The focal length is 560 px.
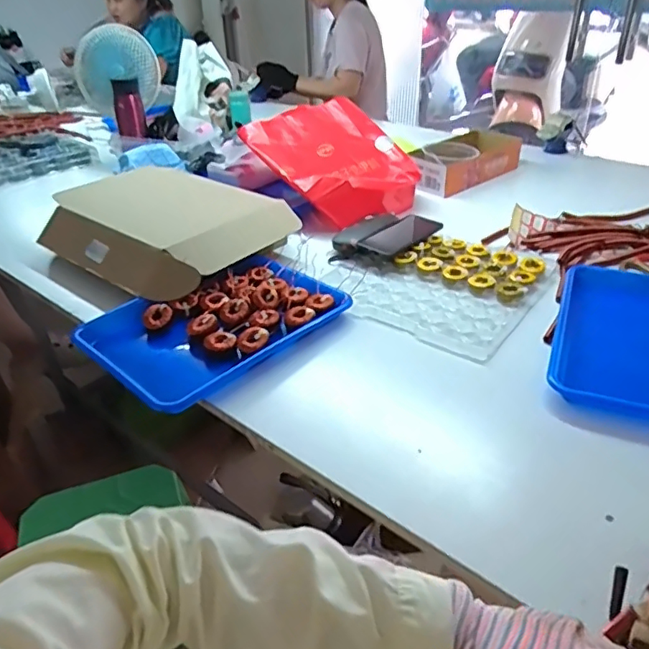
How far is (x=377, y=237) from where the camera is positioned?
1.006 meters

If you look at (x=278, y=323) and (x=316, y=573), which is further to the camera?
(x=278, y=323)

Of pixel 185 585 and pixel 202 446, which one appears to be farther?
pixel 202 446

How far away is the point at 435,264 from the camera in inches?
35.80

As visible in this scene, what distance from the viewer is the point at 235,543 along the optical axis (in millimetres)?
357

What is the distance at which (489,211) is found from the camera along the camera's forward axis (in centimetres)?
121.4

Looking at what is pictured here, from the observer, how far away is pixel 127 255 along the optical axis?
35.18 inches

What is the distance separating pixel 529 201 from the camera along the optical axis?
126.4 cm

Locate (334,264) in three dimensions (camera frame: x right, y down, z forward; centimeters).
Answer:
(1.6, -10.1, 93.9)

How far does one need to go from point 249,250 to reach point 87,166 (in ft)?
2.697

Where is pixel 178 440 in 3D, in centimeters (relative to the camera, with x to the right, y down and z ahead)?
(-44.1, 35.0, 168.6)

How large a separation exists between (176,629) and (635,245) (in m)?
0.915

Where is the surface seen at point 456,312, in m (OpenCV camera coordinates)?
(0.195, -0.017, 0.821)

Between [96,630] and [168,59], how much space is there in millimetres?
2412

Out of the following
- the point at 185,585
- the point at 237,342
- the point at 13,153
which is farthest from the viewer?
the point at 13,153

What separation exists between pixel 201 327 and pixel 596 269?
24.17 inches

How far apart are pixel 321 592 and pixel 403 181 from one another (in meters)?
0.895

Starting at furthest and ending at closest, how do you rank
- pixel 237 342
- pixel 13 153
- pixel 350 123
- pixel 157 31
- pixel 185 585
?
pixel 157 31, pixel 13 153, pixel 350 123, pixel 237 342, pixel 185 585

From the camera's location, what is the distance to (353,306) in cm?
81.9

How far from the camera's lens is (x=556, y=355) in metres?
0.697

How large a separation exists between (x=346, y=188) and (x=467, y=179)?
1.126ft

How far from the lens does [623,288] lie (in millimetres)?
825

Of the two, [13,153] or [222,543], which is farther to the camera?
[13,153]
